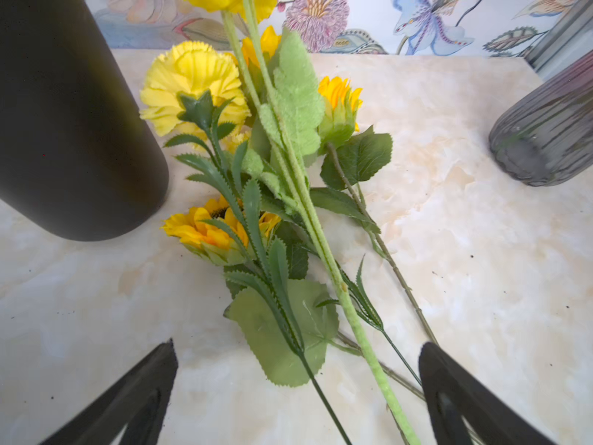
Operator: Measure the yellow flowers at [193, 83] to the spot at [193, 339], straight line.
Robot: Around 0.159 metres
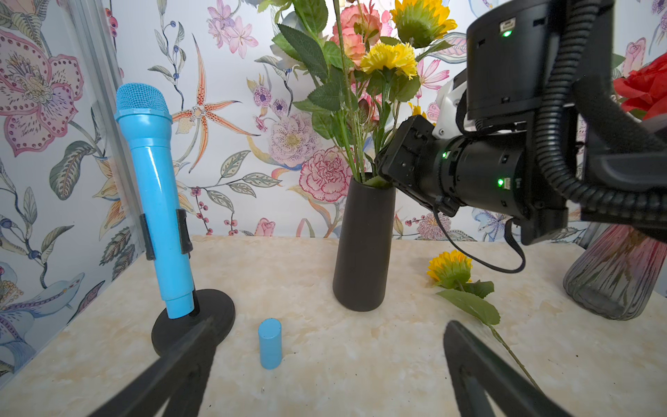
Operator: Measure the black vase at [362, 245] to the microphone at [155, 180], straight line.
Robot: Around 0.269 metres
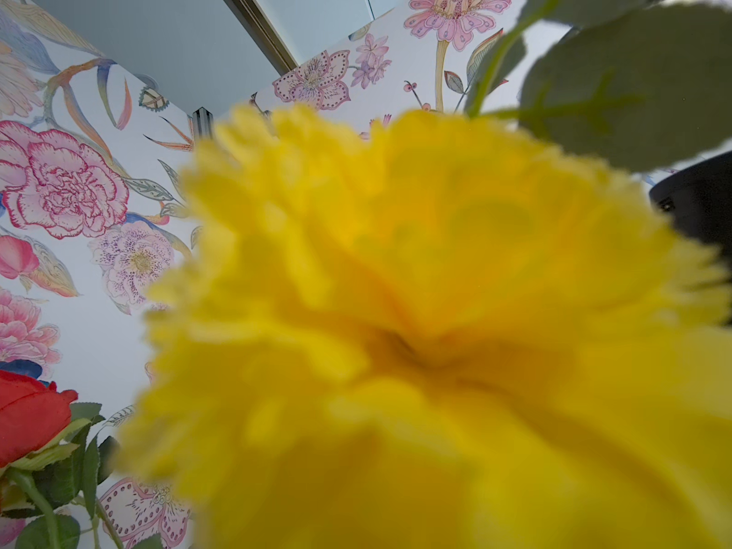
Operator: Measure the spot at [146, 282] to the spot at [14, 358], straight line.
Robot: Around 0.172 metres
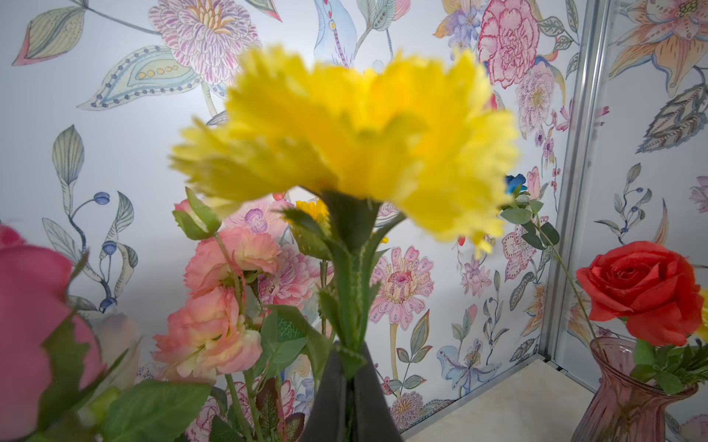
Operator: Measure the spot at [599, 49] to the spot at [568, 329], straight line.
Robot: Around 0.619 metres
